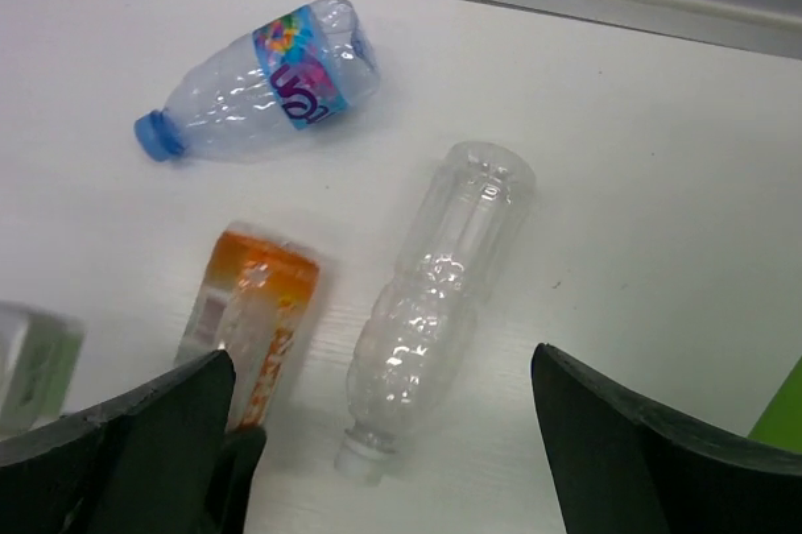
(1) Is the orange bottle seen at <260, 281> closer to the image's right edge than to its left edge?
A: yes B: no
Solution: B: no
(2) Suppose someone pokes the orange bottle seen at <260, 281> so it slides right in the picture; does it go toward the centre or away from the centre of the frame?
A: toward the centre B: away from the centre
Solution: A: toward the centre
